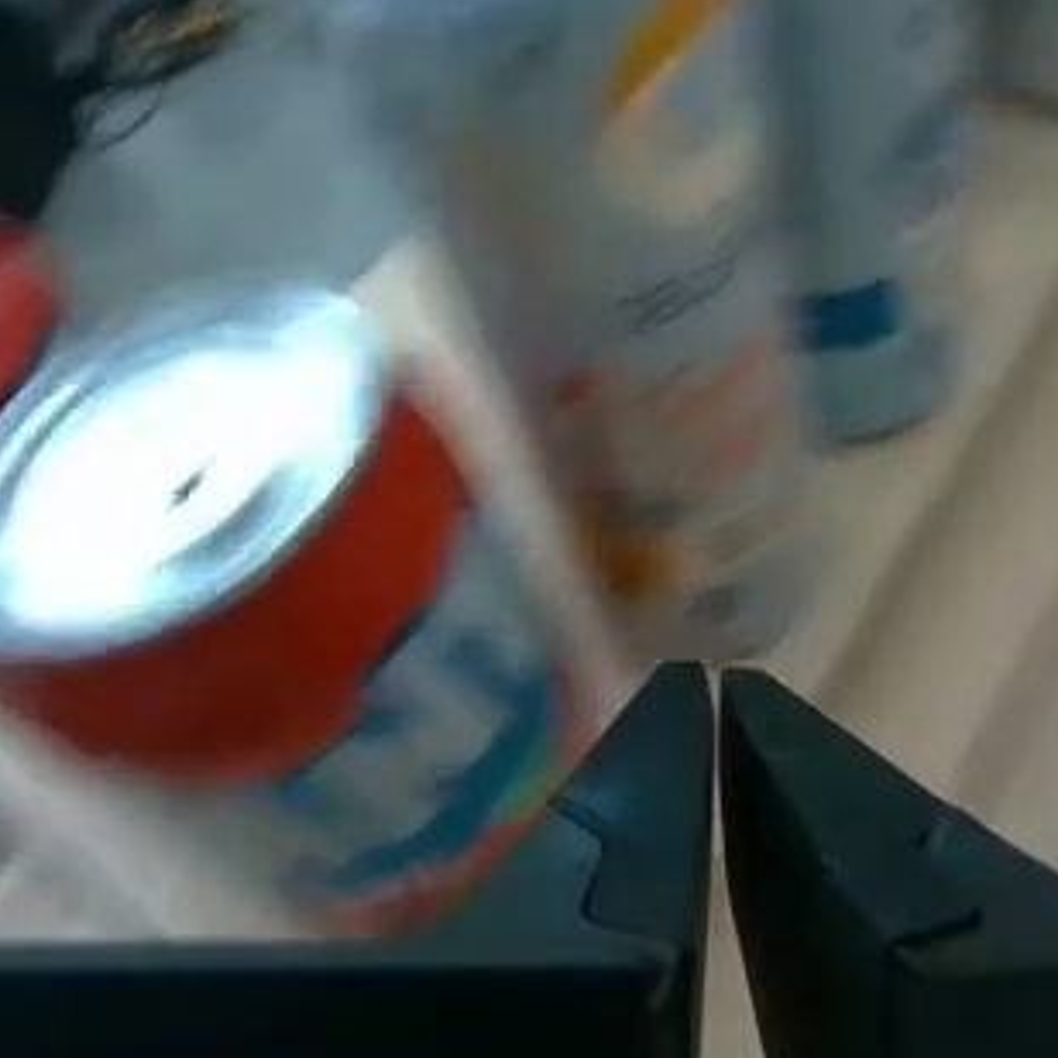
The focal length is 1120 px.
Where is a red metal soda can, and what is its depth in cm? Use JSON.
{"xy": [231, 595], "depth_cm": 11.4}
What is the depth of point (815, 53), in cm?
18.5
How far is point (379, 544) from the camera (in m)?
0.12
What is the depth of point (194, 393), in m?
0.13
